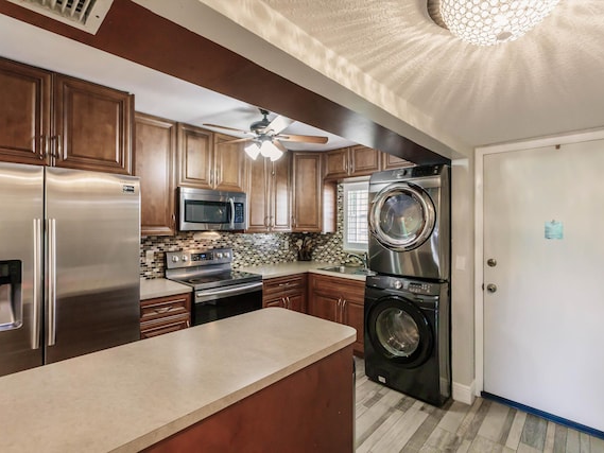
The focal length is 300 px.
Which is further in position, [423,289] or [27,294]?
[423,289]

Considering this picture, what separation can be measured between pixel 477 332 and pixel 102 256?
292 centimetres

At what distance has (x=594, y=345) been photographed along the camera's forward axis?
2088mm

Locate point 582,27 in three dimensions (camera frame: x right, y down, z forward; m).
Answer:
(0.96, -0.68, 1.03)

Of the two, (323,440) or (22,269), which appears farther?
(22,269)

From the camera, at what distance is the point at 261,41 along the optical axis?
3.02ft

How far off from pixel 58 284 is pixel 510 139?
3267 mm

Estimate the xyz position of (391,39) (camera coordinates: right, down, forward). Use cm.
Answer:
(33, -69, 112)

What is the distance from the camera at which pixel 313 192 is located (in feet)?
12.4

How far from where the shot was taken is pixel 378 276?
273 centimetres

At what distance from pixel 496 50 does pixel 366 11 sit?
589 millimetres

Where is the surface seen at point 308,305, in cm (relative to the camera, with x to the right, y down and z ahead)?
(7, 91, 354)

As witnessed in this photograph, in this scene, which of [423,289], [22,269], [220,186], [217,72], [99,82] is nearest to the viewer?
[217,72]

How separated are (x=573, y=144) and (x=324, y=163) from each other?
2.29 meters

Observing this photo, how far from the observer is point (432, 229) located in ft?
8.02

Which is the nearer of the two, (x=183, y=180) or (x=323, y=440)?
(x=323, y=440)

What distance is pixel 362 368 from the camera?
10.0ft

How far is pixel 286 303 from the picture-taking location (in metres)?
3.31

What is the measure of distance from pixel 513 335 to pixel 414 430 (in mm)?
1096

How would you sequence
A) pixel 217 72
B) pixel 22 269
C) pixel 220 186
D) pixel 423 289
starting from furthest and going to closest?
pixel 220 186 → pixel 423 289 → pixel 22 269 → pixel 217 72

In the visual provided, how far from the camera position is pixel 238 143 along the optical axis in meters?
3.16

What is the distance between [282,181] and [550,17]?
2828 mm

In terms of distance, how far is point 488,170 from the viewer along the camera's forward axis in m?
2.53
